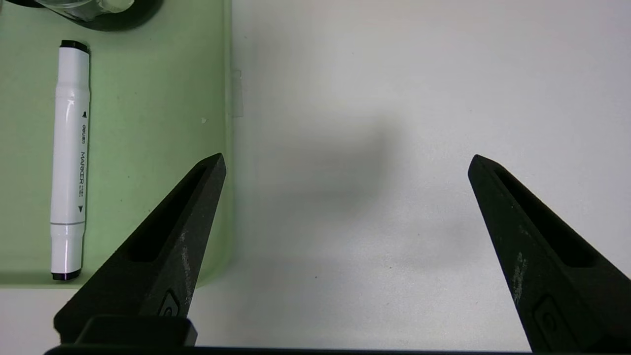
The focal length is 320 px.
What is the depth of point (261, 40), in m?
0.211
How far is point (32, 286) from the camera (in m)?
0.208
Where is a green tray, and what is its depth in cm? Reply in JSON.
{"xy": [148, 98], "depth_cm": 21.0}
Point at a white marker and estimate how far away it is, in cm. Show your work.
Pixel: (71, 158)
Edges: (65, 280), (74, 41)
Size in the image = √((74 − 65)² + (280 − 41)²) = 239 px
Physical size ≈ 15.1 cm
Distance = focal length × physical size ÷ size in the image = 320 × 15.1 ÷ 239 = 20.2 cm
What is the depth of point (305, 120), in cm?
20.9
